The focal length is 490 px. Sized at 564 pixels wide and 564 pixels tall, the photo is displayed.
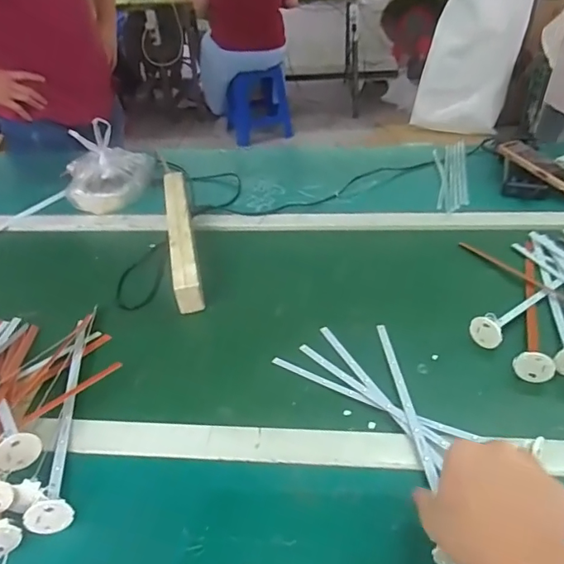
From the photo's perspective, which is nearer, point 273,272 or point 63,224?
point 273,272

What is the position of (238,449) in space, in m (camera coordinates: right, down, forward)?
(-0.044, 0.168, 0.488)

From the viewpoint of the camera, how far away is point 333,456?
1.556 feet

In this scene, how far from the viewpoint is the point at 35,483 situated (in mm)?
447

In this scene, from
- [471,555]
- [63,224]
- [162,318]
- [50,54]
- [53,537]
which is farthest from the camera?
[50,54]

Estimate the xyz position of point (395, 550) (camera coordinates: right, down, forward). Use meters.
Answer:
(0.092, 0.218, 0.395)

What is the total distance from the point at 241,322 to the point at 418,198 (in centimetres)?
42.2

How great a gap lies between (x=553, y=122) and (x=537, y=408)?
1.62 meters

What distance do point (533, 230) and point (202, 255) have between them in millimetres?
529

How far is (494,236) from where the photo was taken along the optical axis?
2.540 ft

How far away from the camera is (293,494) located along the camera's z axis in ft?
1.47

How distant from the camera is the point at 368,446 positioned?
0.48 metres

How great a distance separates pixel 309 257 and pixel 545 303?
325mm

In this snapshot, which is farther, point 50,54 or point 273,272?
point 50,54

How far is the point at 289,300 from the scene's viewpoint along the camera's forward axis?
2.215ft

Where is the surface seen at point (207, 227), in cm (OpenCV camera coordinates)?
(-12.8, -9.4, 83.2)

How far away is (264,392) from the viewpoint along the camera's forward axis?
55.7 cm

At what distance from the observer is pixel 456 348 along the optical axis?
592 millimetres

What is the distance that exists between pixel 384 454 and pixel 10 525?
33.8 centimetres

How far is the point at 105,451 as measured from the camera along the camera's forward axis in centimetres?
49.5

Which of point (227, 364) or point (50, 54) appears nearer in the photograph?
point (227, 364)

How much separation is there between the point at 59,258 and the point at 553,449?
0.75 meters

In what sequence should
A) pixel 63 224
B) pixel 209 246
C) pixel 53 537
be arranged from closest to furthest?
pixel 53 537 < pixel 209 246 < pixel 63 224
